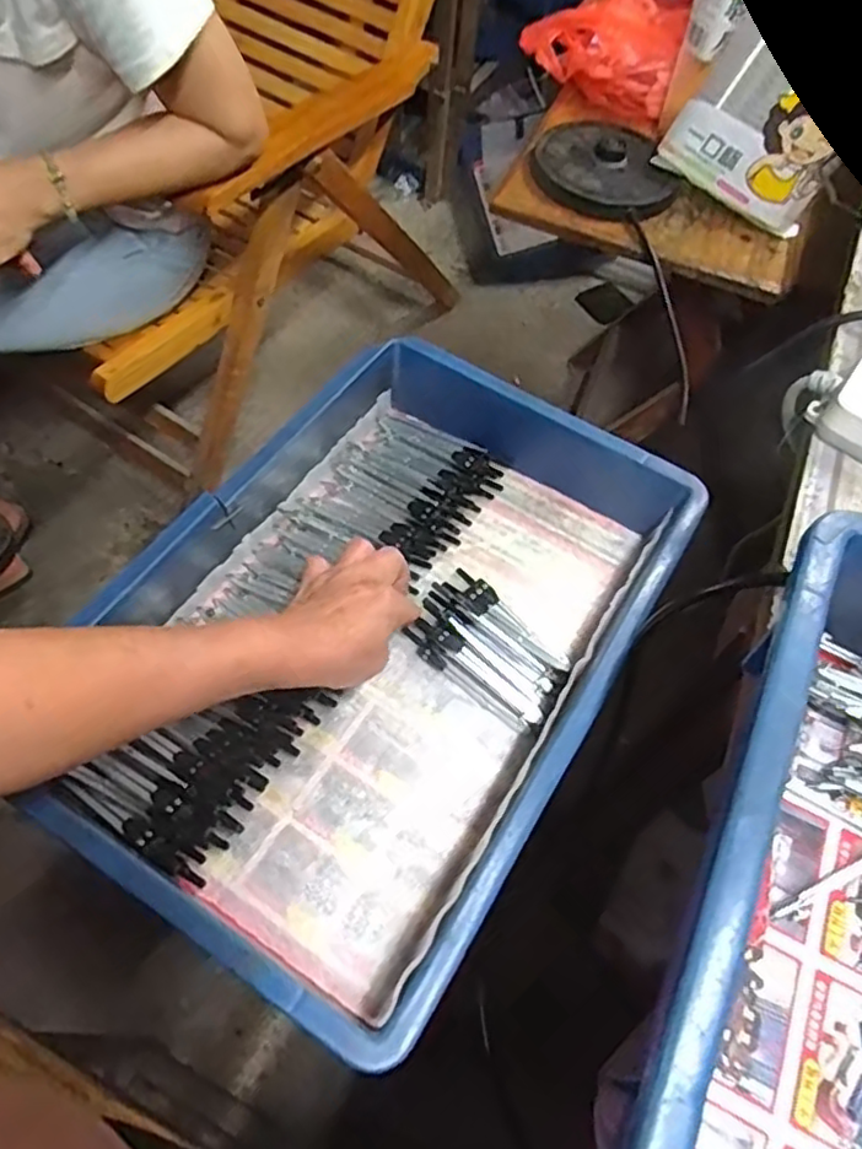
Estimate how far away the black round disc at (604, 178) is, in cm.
73.6
